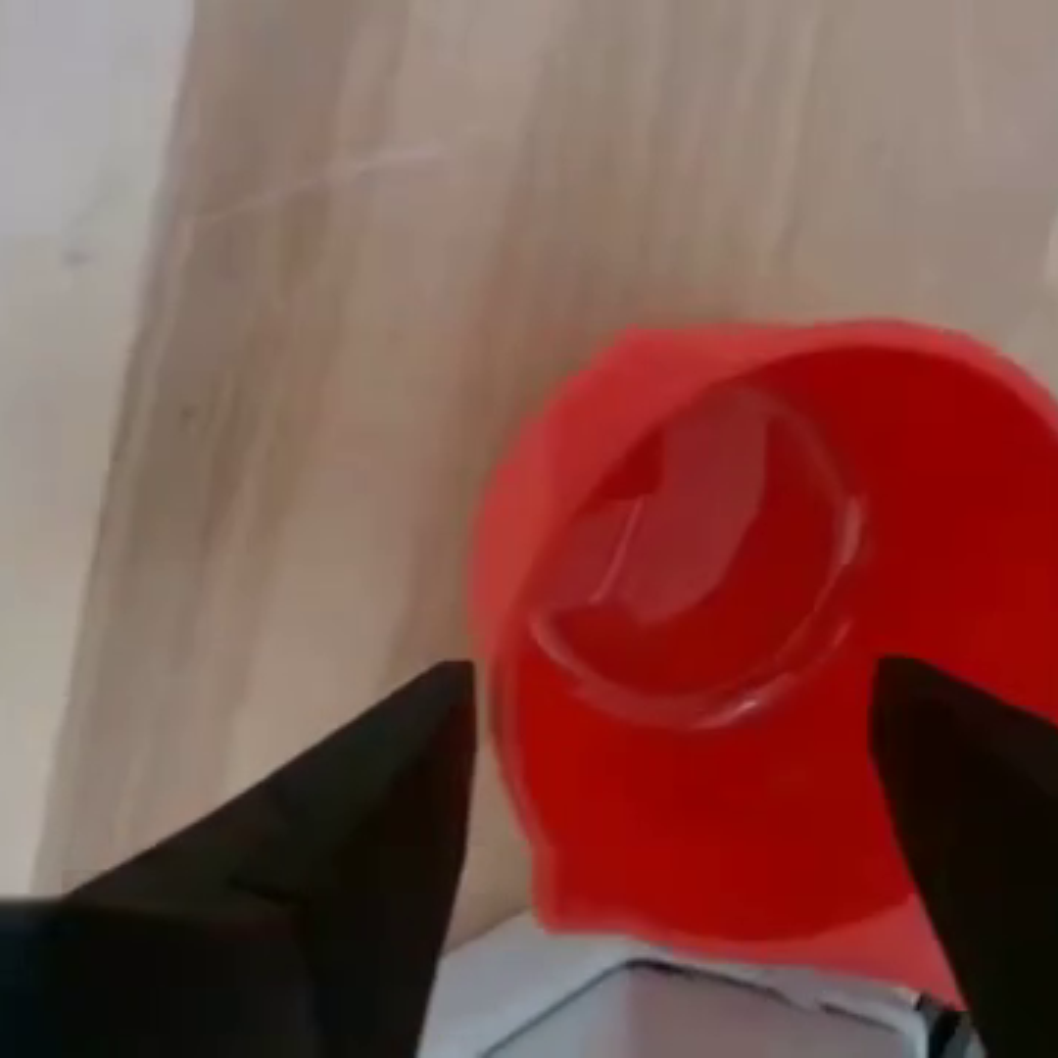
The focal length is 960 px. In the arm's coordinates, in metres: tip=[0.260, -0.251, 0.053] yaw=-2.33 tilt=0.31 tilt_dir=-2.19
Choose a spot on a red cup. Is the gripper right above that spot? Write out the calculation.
Red cup: at (797, 501)
Going straight down, the gripper lands at: (554, 563)
Error right in the image: about 0.041 m
Error up in the image: about 0.007 m
Image right, in the arm's axes = (cos(yaw), sin(yaw)) = (cos(-2.33), sin(-2.33)) = (-0.688, -0.725)
Image up, in the arm's axes = (-sin(yaw), cos(yaw)) = (0.725, -0.688)
Move = error right * image right + error up * image up = 0.041 * (-0.688, -0.725) + 0.007 * (0.725, -0.688) = (-0.023, -0.035) m
New position = tip + move = (0.260, -0.251) + (-0.023, -0.035) = (0.237, -0.286) m
Distance to move = sqrt((-0.023)^2 + (-0.035)^2) = 0.042 m
Lined up (within 0.02 m)? 0.042 >= 0.02, so no
